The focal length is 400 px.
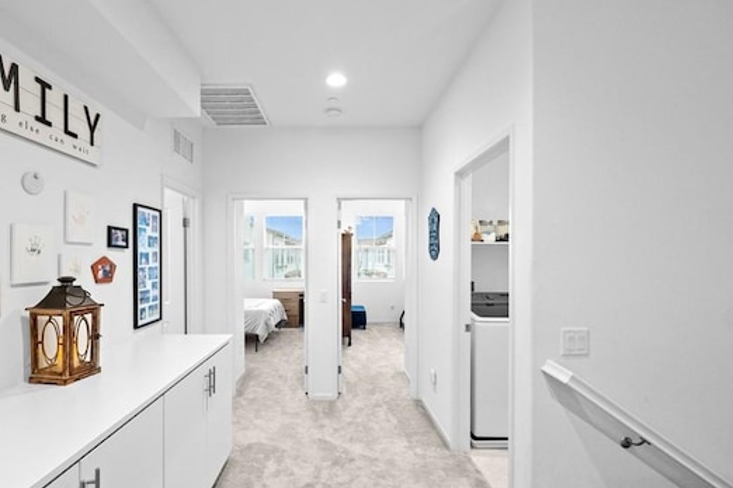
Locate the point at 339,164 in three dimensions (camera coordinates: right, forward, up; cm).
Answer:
(-28, 394, 76)

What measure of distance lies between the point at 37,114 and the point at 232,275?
2.40 m

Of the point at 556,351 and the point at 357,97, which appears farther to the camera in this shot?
the point at 357,97

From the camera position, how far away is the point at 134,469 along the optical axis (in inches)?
51.6

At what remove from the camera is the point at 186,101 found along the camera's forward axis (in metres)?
2.44

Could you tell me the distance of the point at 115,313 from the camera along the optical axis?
7.43 ft

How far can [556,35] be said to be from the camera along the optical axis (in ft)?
5.85

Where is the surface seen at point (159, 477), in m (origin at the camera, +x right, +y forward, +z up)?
(-0.83, 1.50, -0.93)

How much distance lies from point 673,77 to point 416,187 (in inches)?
92.2

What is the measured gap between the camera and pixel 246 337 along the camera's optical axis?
6100 mm

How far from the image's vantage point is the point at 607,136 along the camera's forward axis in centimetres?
178

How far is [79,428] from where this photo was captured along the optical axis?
1.14 meters

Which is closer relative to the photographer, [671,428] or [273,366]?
[671,428]

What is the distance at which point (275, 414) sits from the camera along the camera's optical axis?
3.39m

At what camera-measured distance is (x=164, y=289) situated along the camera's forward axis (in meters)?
2.90

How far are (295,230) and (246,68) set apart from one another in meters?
5.43

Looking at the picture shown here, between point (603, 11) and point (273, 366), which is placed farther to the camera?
point (273, 366)

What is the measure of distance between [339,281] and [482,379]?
5.37 ft

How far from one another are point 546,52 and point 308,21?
120cm

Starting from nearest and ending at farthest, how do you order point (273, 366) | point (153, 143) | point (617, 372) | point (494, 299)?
point (617, 372) < point (153, 143) < point (494, 299) < point (273, 366)

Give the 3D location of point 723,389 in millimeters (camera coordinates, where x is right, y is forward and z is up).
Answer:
(1512, 1804, -625)

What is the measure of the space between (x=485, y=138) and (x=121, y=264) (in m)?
2.28

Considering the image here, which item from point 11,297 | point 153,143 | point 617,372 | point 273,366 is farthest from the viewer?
point 273,366
